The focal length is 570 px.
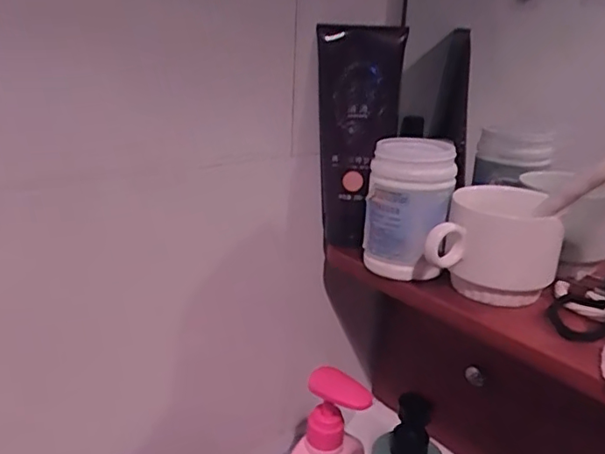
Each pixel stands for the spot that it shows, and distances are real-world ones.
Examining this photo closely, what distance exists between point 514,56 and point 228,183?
381 millimetres

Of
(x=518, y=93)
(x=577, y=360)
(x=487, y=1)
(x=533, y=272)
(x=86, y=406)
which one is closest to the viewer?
(x=577, y=360)

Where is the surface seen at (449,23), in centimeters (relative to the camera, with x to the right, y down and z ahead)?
(14.1, -19.5, 54.7)

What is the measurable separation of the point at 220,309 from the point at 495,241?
30.3cm

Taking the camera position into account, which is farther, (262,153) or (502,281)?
(262,153)

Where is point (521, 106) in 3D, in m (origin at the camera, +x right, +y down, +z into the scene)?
(0.272, -0.150, 0.712)

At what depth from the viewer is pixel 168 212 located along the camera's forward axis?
49.3cm

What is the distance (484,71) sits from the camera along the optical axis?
626 millimetres

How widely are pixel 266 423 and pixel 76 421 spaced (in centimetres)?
18.9

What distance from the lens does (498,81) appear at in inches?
25.68

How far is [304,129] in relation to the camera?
49.4 centimetres

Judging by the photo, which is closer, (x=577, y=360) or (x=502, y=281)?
(x=577, y=360)

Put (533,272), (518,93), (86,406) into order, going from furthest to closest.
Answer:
(518,93) > (86,406) > (533,272)

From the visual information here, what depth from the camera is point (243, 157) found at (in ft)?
1.474

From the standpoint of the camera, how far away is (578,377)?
350 millimetres

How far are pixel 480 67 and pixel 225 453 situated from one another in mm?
482

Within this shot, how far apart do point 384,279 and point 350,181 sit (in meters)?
0.088

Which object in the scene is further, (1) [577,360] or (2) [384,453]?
(2) [384,453]

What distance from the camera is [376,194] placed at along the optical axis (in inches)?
17.31

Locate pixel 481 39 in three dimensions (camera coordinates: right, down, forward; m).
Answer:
(0.185, -0.195, 0.593)

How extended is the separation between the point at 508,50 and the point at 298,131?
29.4cm

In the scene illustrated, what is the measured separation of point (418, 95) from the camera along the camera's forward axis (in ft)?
1.793

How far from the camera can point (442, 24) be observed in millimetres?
540
